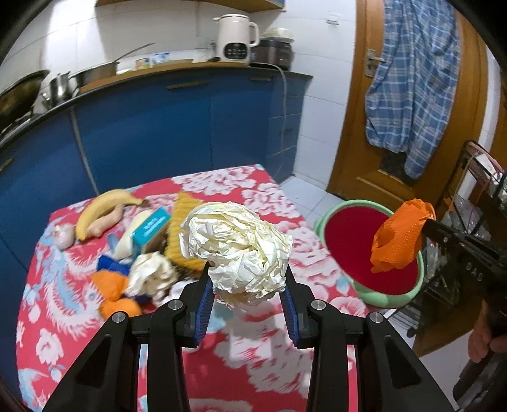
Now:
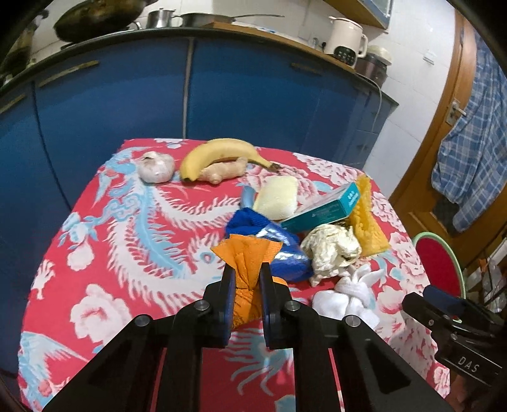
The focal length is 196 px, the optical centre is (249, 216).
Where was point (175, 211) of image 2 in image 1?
[76, 267]
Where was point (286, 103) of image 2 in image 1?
[177, 125]
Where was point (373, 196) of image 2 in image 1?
[257, 190]
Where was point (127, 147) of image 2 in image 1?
[52, 220]
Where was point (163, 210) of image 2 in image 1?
[70, 268]
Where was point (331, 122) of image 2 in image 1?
[236, 122]
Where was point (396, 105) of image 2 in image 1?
[310, 78]
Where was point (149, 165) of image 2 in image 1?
[56, 237]
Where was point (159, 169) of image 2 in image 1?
[62, 239]
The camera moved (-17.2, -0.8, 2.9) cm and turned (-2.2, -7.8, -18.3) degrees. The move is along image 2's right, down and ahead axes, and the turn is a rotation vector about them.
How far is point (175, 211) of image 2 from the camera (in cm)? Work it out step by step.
Match in image 1: (76, 267)
Lens distortion: too large to triangulate
Depth ≈ 22.8 cm
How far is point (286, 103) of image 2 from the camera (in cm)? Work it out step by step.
Match in image 1: (177, 125)
Lens distortion: too large to triangulate
Depth ≈ 55.0 cm
